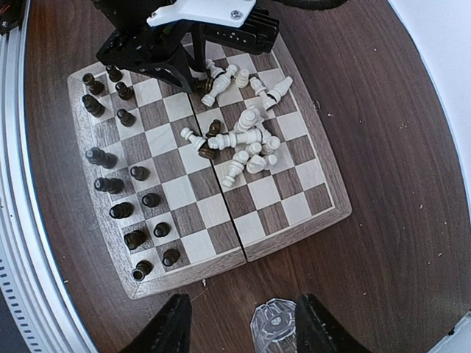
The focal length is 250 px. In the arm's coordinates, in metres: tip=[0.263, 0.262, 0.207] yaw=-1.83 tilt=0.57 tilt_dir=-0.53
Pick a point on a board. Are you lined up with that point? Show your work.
Board: pixel (224, 228)
Spot straight below the gripper: (216, 247)
Offset right in the picture ≈ 0.010 m
Offset up in the picture ≈ 0.021 m
Picture right, in the arm's axes = (cos(yaw), sin(yaw)) = (cos(-1.83), sin(-1.83)) = (-0.256, -0.967)
Picture up, in the arm's axes = (-sin(yaw), cos(yaw)) = (0.967, -0.256)
Move = offset right × picture right + offset up × picture up = 0.010 × (-0.256, -0.967) + 0.021 × (0.967, -0.256) = (0.018, -0.015) m
New position = tip + move = (0.263, 0.262) + (0.018, -0.015) = (0.281, 0.247) m
Length of the move = √(0.018² + (-0.015)²) = 0.023 m
Lined up (within 0.02 m)? 0.023 ≥ 0.02, so no
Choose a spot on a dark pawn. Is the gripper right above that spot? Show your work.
Dark pawn: pixel (93, 107)
Spot straight below the gripper: (216, 247)
Offset right in the picture ≈ -0.135 m
Offset up in the picture ≈ 0.147 m
Picture right, in the arm's axes = (cos(yaw), sin(yaw)) = (cos(-1.83), sin(-1.83)) = (-0.256, -0.967)
Picture up, in the arm's axes = (-sin(yaw), cos(yaw)) = (0.967, -0.256)
Move = offset right × picture right + offset up × picture up = -0.135 × (-0.256, -0.967) + 0.147 × (0.967, -0.256) = (0.177, 0.093) m
New position = tip + move = (0.263, 0.262) + (0.177, 0.093) = (0.440, 0.355) m
Length of the move = √(0.177² + 0.093²) = 0.200 m
Lined up (within 0.02 m)? 0.200 ≥ 0.02, so no
